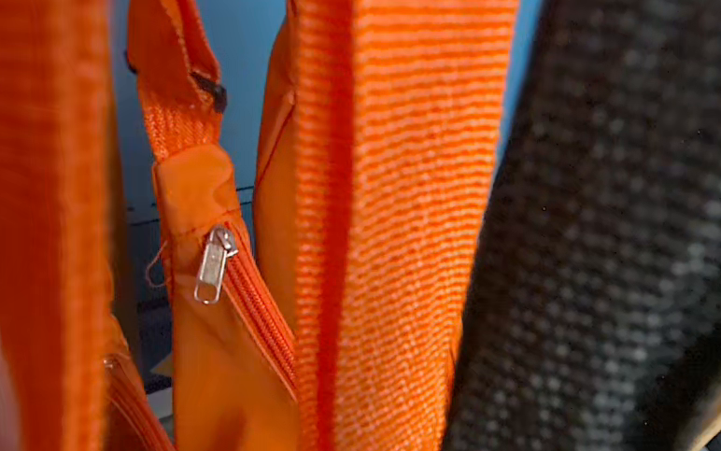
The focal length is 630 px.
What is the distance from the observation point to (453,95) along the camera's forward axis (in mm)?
70

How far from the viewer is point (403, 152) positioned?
0.226 feet

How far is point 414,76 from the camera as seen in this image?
0.067 m

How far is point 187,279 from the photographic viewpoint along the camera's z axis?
0.263m

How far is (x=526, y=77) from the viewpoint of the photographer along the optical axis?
0.063 meters

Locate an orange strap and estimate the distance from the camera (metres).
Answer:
(405,167), 0.069 metres

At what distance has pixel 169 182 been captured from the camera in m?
0.249

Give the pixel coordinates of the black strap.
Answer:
(648, 215)

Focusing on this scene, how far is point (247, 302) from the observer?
10.23 inches
